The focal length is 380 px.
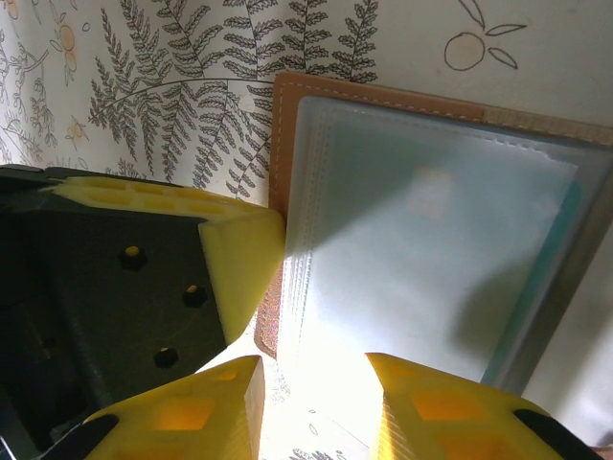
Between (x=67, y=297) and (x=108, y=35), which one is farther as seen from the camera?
(x=108, y=35)

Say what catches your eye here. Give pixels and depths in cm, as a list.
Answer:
- open card holder (431, 241): 9.3 cm

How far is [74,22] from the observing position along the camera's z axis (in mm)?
167

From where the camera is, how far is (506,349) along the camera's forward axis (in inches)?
3.55

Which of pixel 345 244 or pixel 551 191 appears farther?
pixel 345 244

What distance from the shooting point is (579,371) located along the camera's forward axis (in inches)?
3.26

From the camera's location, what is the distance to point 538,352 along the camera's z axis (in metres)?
0.087

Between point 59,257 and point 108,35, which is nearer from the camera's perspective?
point 59,257

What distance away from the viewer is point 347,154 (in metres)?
0.099

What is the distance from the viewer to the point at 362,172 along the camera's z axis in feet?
0.321

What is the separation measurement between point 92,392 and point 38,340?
18 mm

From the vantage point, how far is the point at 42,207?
0.237 ft

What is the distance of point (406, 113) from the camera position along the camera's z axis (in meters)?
0.091

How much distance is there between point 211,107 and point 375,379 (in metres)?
0.105

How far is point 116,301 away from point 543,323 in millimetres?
96

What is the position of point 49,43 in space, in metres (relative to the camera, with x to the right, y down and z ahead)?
(-0.130, -0.093, 0.185)

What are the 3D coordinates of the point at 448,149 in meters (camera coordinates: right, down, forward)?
(0.032, -0.019, 0.086)

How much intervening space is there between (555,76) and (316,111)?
55 mm
